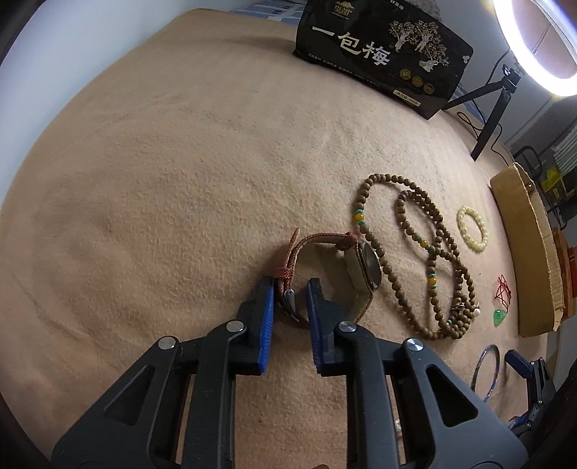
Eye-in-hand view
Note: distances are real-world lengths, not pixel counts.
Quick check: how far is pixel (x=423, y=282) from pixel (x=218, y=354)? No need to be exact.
The 3D distance between pixel (x=423, y=282) and pixel (x=218, y=354) comes to 0.15 m.
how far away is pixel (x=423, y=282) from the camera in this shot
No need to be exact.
Seen from the camera, pixel (x=423, y=282) lies at a depth of 0.14 m.
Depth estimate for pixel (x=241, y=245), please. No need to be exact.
Along the camera's viewing axis, pixel (x=241, y=245) is 0.12 m out.
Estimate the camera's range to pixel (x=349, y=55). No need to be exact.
The depth at pixel (x=349, y=55) is 0.22 m.
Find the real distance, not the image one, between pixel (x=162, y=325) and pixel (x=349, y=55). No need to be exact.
Going straight from pixel (x=162, y=325) to pixel (x=349, y=55) covers 0.34 m.
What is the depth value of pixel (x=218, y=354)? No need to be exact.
Relative to the camera, pixel (x=218, y=354) sits at a depth of 0.06 m.
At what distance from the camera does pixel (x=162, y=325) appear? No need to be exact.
In camera coordinates, pixel (x=162, y=325) has a depth of 0.10 m.
